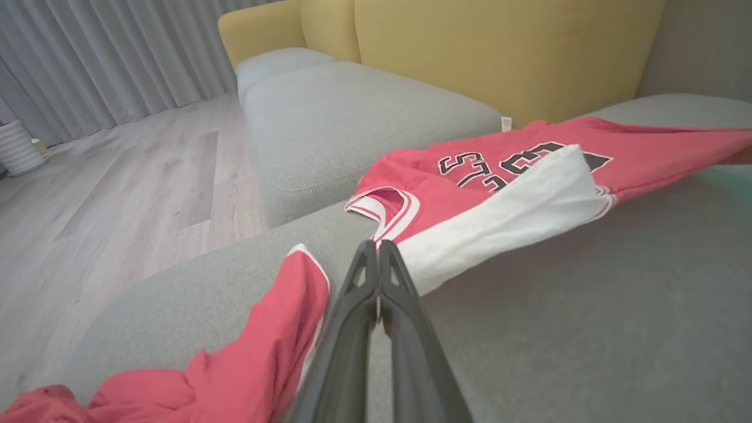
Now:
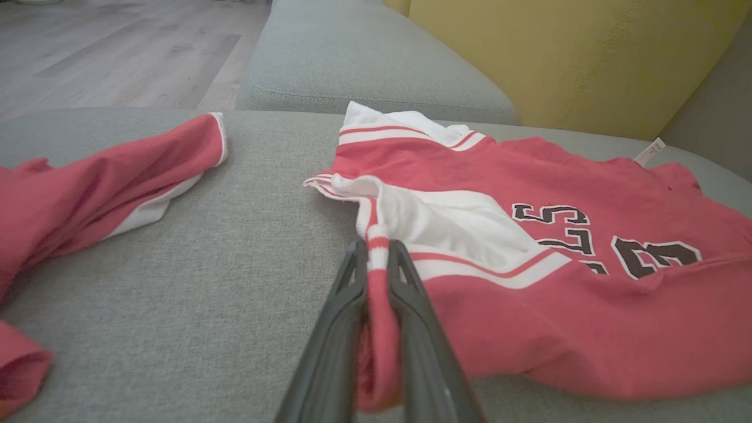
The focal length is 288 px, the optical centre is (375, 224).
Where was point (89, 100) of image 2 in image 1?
[114, 244]
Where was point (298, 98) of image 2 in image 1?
[322, 186]
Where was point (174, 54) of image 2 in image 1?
[168, 172]
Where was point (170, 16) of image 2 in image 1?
[148, 138]
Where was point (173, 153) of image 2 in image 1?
[304, 303]
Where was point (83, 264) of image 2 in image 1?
out of view
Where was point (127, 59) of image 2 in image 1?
[130, 192]
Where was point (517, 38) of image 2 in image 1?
[478, 54]
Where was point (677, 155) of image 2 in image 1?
[669, 106]
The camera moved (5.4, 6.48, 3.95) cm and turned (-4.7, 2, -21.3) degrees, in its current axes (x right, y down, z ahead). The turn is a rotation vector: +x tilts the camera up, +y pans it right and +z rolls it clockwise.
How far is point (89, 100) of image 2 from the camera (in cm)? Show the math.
Match in image 1: (114, 244)
Lens distortion: too large to triangulate
Depth by eye ≈ 100.7 cm
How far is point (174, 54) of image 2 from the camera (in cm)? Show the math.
Match in image 1: (168, 172)
Lens distortion: too large to triangulate
Depth by eye ≈ 145.4 cm
